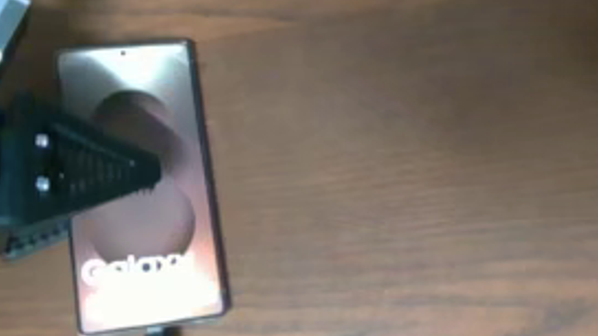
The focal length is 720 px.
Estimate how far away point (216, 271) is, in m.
0.39
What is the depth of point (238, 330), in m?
0.38
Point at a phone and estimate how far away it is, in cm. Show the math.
Pixel: (146, 240)
Edge pixels: (131, 44), (154, 326)
Span in pixels = √((154 - 131)² + (326 - 44)²) = 283 px
Real span ≈ 16.8 cm
Distance = focal length · real span / span in pixels = 720 · 16.8 / 283 = 42.7 cm
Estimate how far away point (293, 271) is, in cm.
38.5
